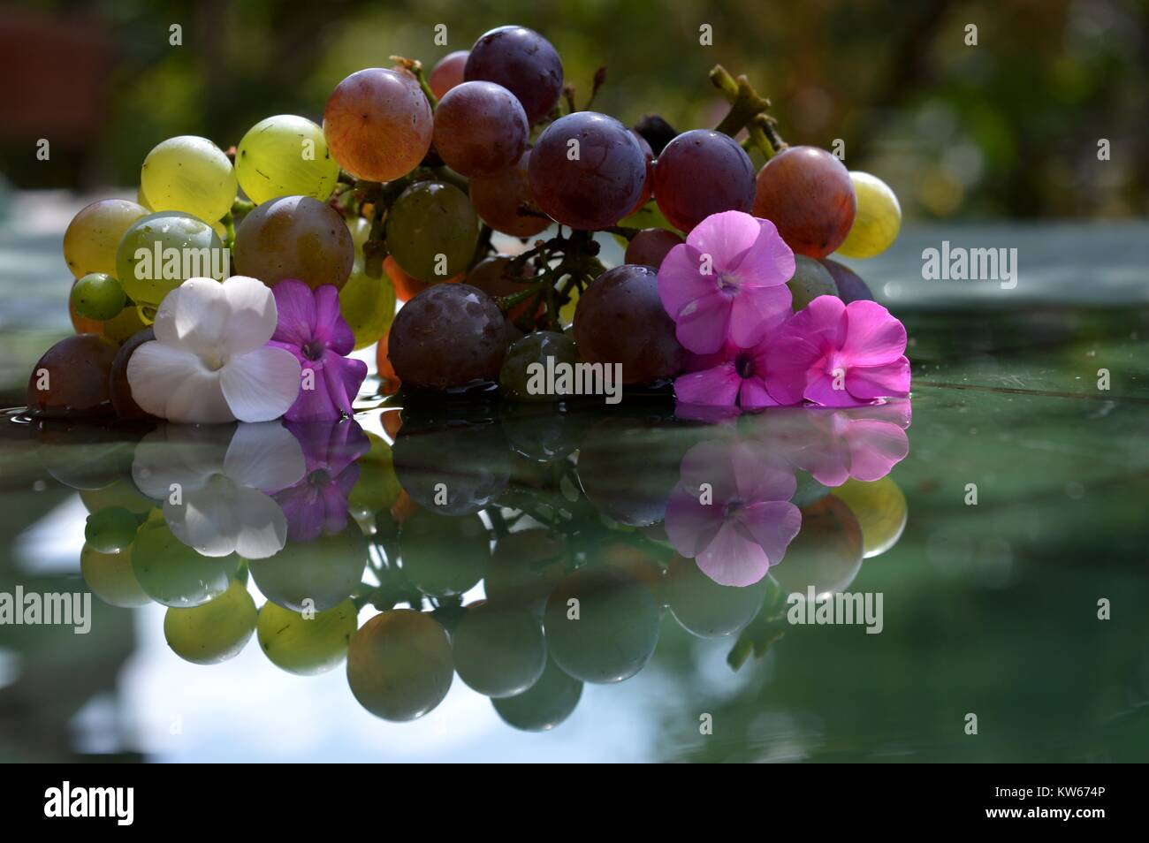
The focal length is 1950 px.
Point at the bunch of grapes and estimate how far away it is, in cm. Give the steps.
Location: (443, 219)
Edges: (70, 261), (884, 185)
Apparent size = √((884 - 70)² + (261 - 185)²) = 818 px
Real size ≈ 14.5 cm
Depth = focal length · real size / apparent size = 1950 · 14.5 / 818 = 34.6 cm
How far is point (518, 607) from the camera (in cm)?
23.1
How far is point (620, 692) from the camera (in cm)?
21.2
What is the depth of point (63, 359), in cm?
34.1
